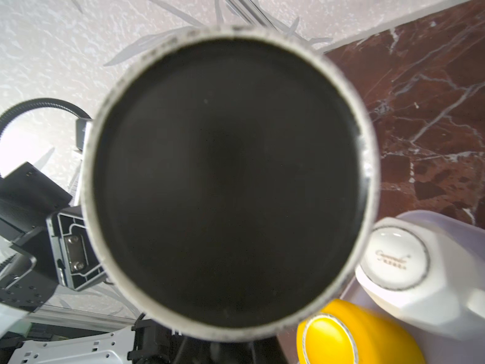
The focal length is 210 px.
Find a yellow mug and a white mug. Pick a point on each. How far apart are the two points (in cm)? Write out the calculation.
Yellow mug: at (346, 338), depth ≈ 17.3 cm
White mug: at (434, 286), depth ≈ 13.7 cm
Gap in the image plane ≈ 6.8 cm
Depth gap = 17.3 - 13.7 = 3.6 cm
Straight-line distance = √(gap in the image plane² + depth gap²) = √(6.8² + 3.6²) = 7.7 cm
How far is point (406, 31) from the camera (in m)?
0.363
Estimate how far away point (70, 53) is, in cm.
50.2
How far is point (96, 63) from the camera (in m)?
0.525
